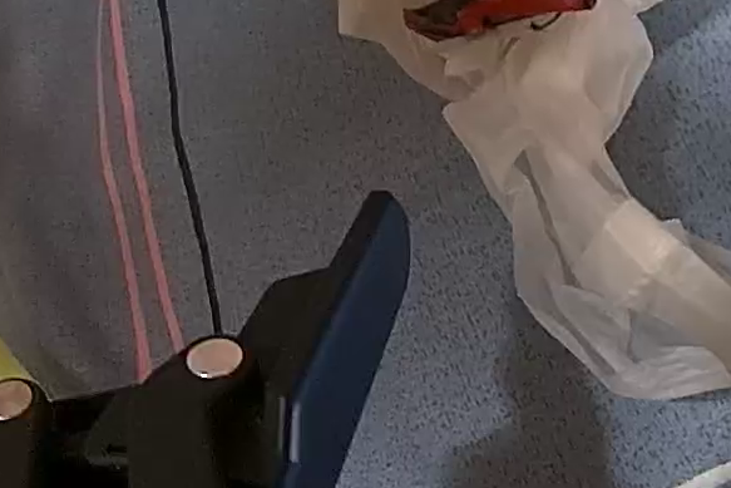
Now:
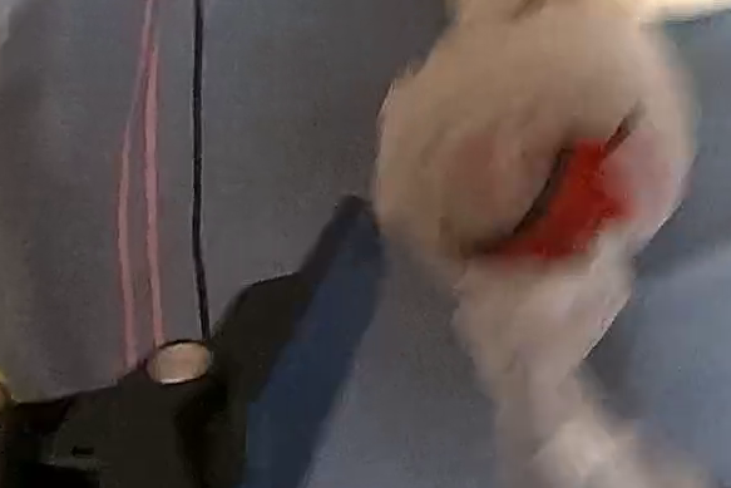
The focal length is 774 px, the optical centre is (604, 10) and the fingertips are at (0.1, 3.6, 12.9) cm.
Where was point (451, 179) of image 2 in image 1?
out of view
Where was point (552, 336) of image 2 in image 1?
[568, 114]
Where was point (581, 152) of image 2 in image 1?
out of view
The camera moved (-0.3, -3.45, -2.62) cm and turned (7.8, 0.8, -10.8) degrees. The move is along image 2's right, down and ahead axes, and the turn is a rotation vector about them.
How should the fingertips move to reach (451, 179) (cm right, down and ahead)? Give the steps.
In image 1: out of view, so can't triangulate
Depth ~ 14.6 cm
Right of the camera ~ -3.0 cm
Down from the camera ~ 3.3 cm
From the fingertips = (right, down, depth) - fingertips = (-3.0, 3.3, 14.6) - (0.1, 3.6, 12.9) = (-3.1, -0.3, 1.7) cm
If I closed now, would that point be between the fingertips? no
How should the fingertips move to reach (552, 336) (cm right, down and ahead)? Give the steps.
In image 1: (568, 114)
Lens distortion: too large to triangulate
Depth ~ 13.5 cm
Right of the camera ~ -1.0 cm
Down from the camera ~ 6.1 cm
From the fingertips = (right, down, depth) - fingertips = (-1.0, 6.1, 13.5) - (0.1, 3.6, 12.9) = (-1.1, 2.5, 0.6) cm
If I closed now, would that point be between the fingertips? no
